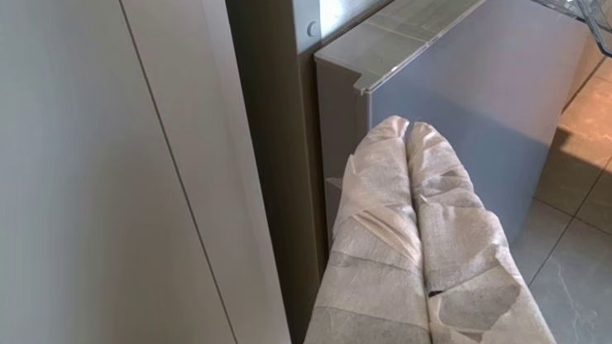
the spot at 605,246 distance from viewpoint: 1.15 m.
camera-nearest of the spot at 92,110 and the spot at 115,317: The spot at 92,110.
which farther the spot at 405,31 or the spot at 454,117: The spot at 454,117.
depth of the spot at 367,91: 0.34 m.
